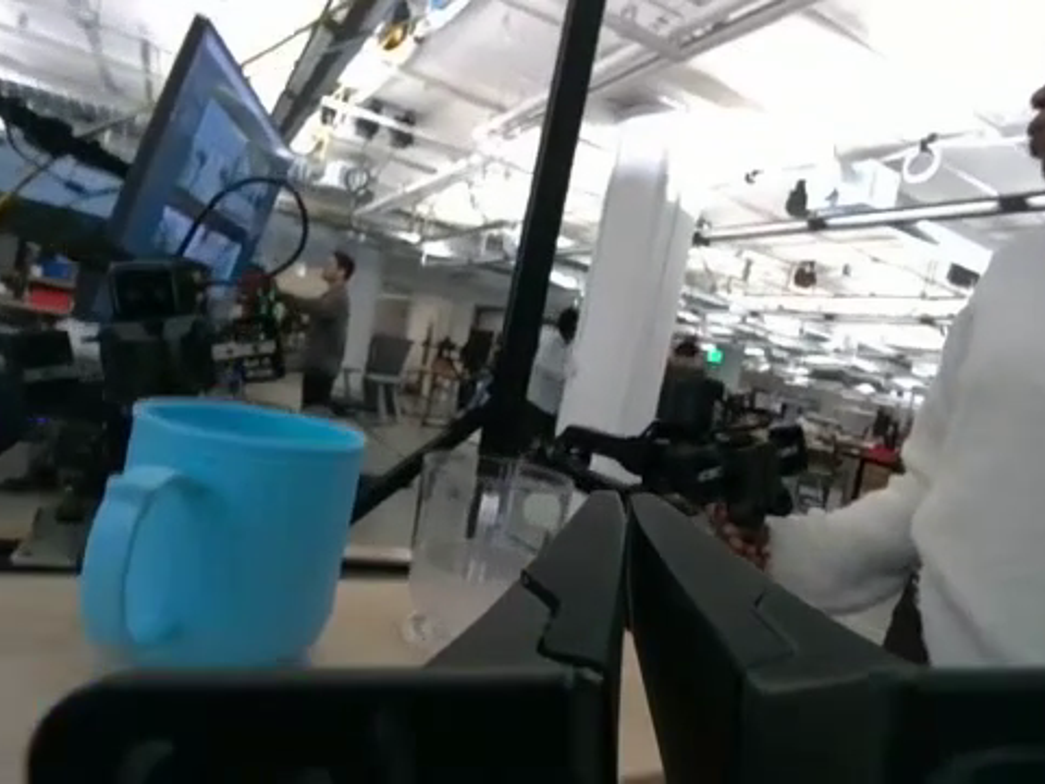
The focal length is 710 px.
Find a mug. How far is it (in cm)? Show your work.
Location: (216, 534)
Edge pixels: (91, 522), (339, 570)
Span in pixels = √((339 - 91)² + (570 - 522)²) = 253 px
Actual span ≈ 8.9 cm
Depth = focal length · actual span / span in pixels = 710 · 8.9 / 253 = 25.0 cm
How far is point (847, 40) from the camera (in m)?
3.39
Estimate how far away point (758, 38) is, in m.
3.54
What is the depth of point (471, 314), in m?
4.98
